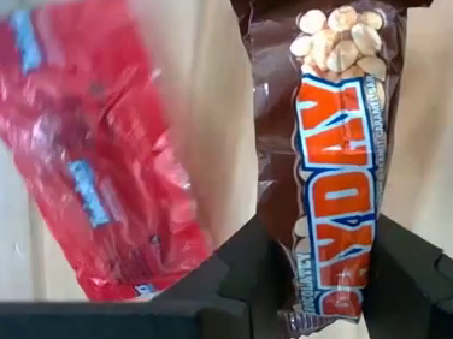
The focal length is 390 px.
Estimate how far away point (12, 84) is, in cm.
12.5
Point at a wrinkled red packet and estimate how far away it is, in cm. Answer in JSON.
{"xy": [84, 173], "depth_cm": 13.2}
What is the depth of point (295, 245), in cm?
7.3
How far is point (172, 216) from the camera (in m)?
0.14
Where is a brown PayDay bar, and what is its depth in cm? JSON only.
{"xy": [331, 113], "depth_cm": 6.7}
